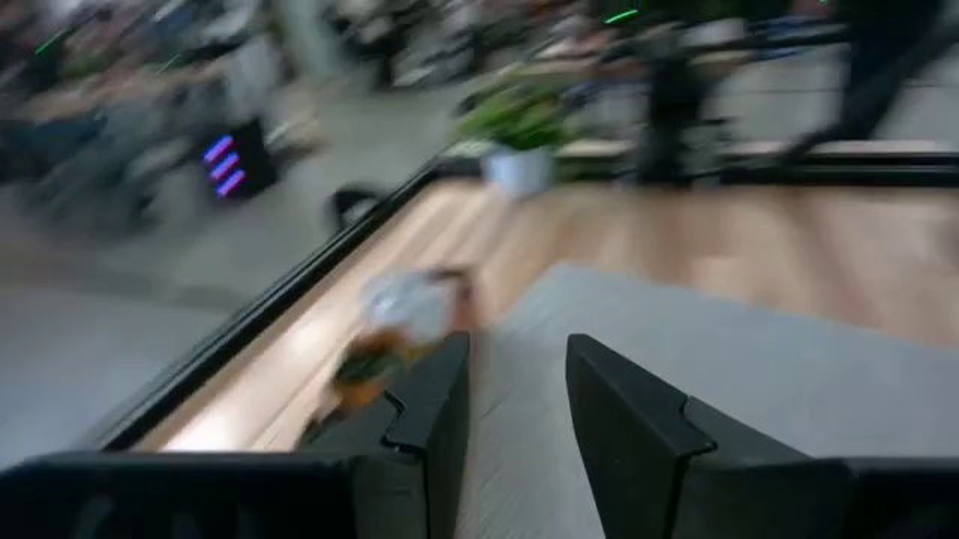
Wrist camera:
find the forward offset of the tray seen at <399, 324> from the fingertips along the approach axis
(A) 23.1 centimetres
(B) 7.9 centimetres
(C) 39.6 centimetres
(D) 13.5 centimetres
Answer: A
What lateral offset do the fingertips have to make up to be aligned with the tray seen at <399, 324>?
(A) left 7.4 centimetres
(B) right 7.4 centimetres
Answer: A
